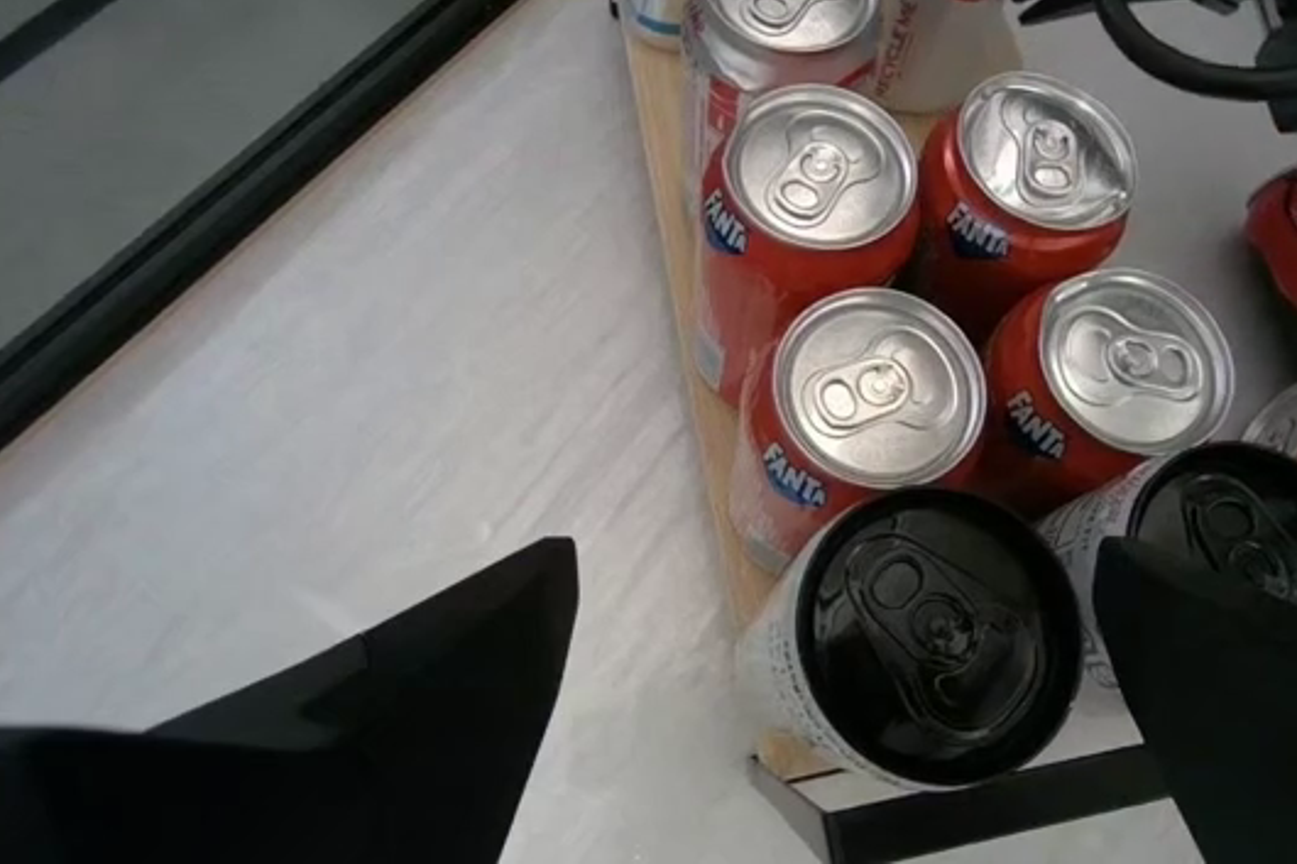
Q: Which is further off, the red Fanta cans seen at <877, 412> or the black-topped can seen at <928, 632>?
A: The red Fanta cans is the farther one.
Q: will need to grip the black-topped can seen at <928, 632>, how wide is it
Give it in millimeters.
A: Roughly 54 millimeters.
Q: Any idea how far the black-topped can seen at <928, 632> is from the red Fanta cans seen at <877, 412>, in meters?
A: My estimate is 0.064 meters.
